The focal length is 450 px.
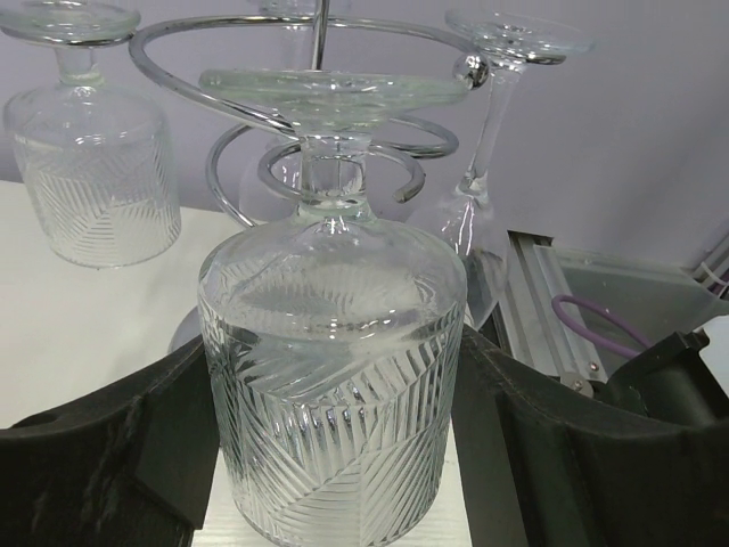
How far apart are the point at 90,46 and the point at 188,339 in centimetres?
21.8

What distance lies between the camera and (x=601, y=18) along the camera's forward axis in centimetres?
37.7

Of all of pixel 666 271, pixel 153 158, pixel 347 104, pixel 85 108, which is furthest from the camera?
pixel 666 271

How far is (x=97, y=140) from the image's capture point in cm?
19.1

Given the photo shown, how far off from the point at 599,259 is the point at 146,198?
507 millimetres

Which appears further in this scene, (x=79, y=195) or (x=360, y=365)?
(x=79, y=195)

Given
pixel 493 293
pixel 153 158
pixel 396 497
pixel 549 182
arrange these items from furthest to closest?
1. pixel 549 182
2. pixel 493 293
3. pixel 153 158
4. pixel 396 497

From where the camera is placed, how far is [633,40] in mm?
388

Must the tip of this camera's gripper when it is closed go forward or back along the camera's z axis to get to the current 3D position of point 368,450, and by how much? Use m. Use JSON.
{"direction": "back", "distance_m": 0.046}

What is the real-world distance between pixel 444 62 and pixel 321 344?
0.391 m

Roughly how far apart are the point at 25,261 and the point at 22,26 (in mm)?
285

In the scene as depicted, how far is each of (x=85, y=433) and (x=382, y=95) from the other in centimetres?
7.3

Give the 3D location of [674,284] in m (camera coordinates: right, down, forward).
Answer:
(0.372, 0.006, 0.534)

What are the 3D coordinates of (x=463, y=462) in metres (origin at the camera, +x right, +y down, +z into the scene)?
(0.026, 0.050, 0.121)

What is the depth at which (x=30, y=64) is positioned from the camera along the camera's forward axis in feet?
1.351

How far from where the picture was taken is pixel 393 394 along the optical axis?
3.91 inches

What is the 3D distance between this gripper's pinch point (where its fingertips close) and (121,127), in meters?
0.141

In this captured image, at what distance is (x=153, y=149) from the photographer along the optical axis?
0.212 meters

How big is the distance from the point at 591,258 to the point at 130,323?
502 millimetres

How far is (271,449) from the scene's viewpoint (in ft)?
0.336

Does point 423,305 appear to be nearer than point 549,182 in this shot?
Yes

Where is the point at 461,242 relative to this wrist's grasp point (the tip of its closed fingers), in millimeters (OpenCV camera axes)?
(64, -41, 125)

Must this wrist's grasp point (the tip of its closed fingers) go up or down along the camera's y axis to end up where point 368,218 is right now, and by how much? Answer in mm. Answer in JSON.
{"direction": "up", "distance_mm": 34}

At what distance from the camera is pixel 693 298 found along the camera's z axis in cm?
52.3

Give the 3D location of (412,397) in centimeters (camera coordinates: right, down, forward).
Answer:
(1.1, 2.7, 10.3)

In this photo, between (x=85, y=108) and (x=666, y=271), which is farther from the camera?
(x=666, y=271)

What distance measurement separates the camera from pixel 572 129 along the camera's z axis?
0.445m
